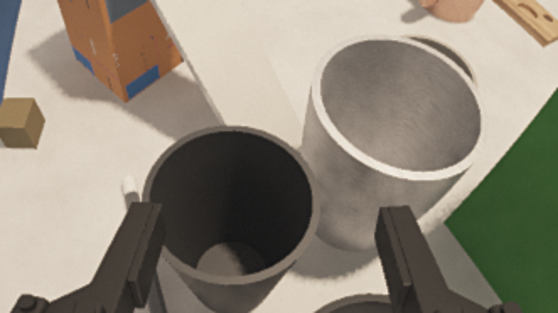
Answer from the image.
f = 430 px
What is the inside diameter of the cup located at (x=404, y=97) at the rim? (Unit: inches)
Around 3.2 inches
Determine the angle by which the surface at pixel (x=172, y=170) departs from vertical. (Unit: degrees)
Around 6°
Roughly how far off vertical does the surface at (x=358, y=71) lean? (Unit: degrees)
Around 2°
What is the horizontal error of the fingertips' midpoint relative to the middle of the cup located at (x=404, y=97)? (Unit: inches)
Around 3.9 inches
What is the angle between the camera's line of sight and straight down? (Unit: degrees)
Around 33°
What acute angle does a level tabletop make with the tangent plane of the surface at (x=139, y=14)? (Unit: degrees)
Around 90°
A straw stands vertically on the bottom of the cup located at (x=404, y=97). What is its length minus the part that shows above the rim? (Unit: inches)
Around 4.1 inches
